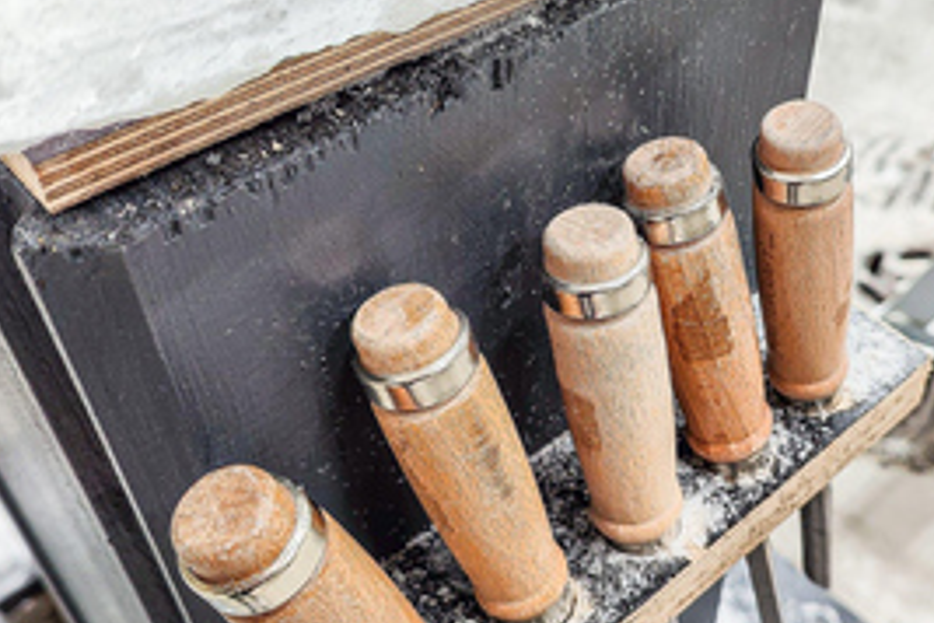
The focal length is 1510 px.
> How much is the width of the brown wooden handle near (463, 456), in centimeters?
The brown wooden handle near (463, 456): about 4.1 centimetres.
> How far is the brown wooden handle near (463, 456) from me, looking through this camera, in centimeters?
52.0 centimetres, roughly.
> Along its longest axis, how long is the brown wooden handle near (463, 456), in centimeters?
It's 12.6 centimetres long.
